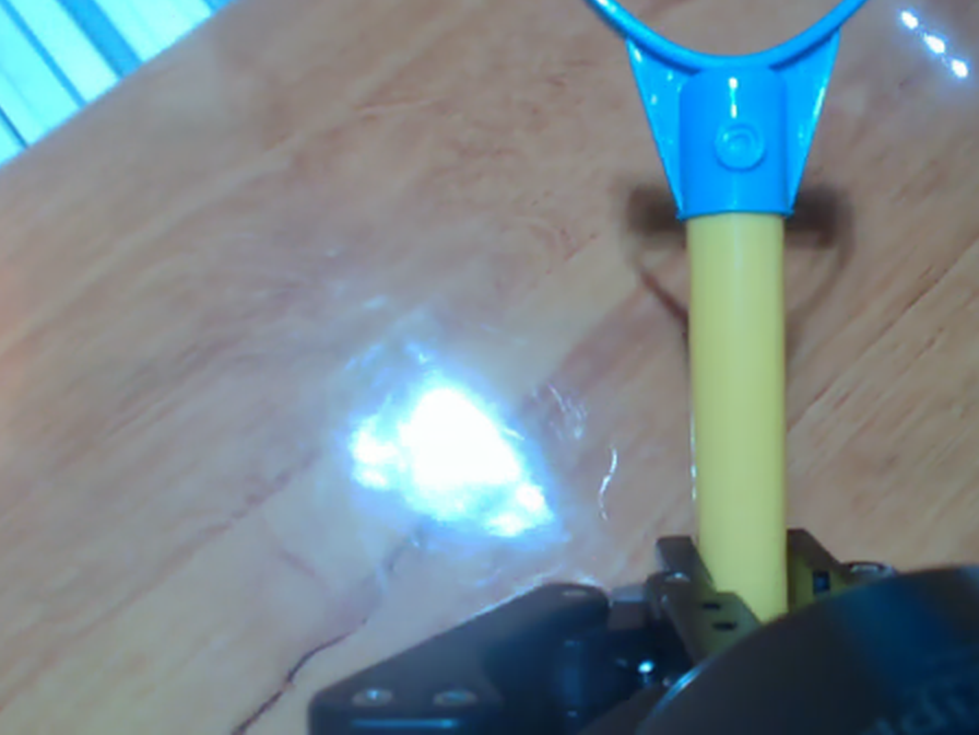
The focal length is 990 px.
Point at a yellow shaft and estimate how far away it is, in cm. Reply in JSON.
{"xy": [737, 239], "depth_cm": 16.9}
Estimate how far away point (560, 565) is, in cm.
34.9
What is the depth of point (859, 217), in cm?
37.8
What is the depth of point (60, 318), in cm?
36.6
